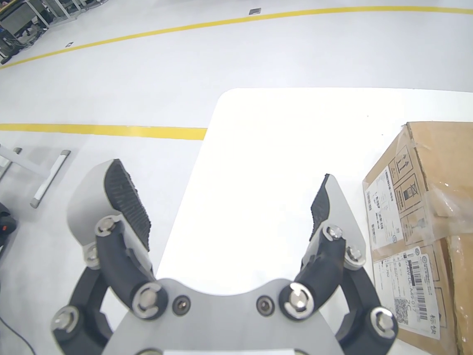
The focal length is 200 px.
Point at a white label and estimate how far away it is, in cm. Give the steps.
Pixel: (402, 277)
Edge pixels: (398, 253), (413, 332)
Size in pixels = sqrt((413 - 398)^2 + (332 - 253)^2) = 80 px
Physical size: about 8.2 cm
Depth = focal length * physical size / size in pixels = 200 * 8.2 / 80 = 20.5 cm
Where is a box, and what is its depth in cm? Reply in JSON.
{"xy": [430, 192], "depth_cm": 18.5}
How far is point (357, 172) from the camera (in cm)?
37.1
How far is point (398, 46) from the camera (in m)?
1.318
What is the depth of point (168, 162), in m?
1.263
